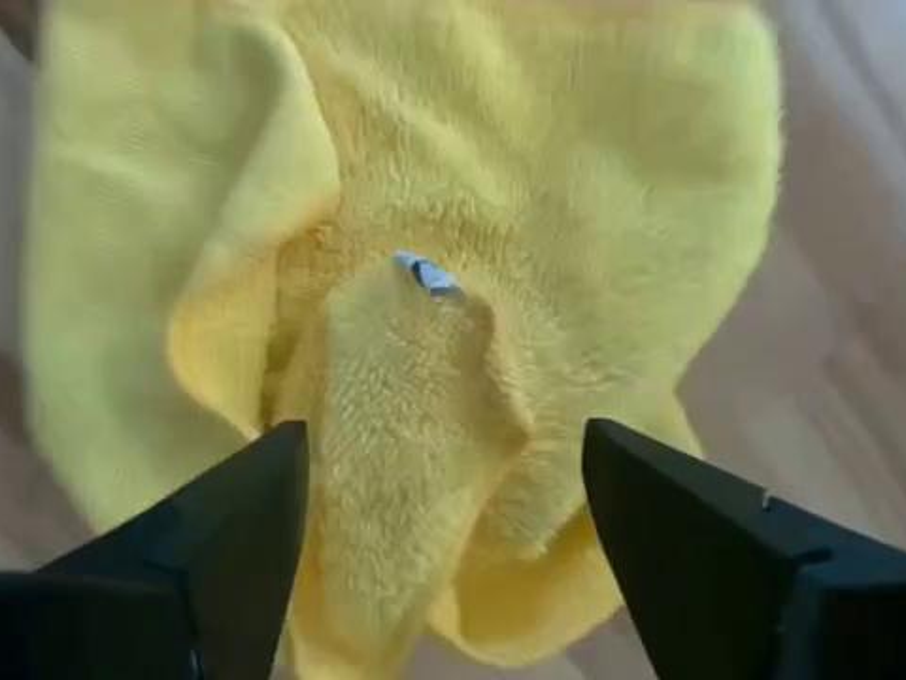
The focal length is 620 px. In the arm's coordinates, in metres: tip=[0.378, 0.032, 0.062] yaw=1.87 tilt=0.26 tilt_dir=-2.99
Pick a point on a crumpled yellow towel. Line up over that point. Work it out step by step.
Crumpled yellow towel: at (404, 378)
Spot straight below the gripper: (437, 407)
Gap right in the image ≈ -0.007 m
Gap up in the image ≈ 0.006 m
Image right, in the arm's axes = (cos(yaw), sin(yaw)) = (cos(1.87), sin(1.87)) = (-0.295, 0.956)
Image up, in the arm's axes = (-sin(yaw), cos(yaw)) = (-0.956, -0.295)
Move = gap right * image right + gap up * image up = -0.007 * (-0.295, 0.956) + 0.006 * (-0.956, -0.295) = (-0.004, -0.008) m
Goal = tip + move = (0.378, 0.032) + (-0.004, -0.008) = (0.374, 0.024) m
Distance to move = sqrt((-0.004)^2 + (-0.008)^2) = 0.009 m
Lined up to begin with (within 0.02 m)? 0.009 < 0.02, so yes
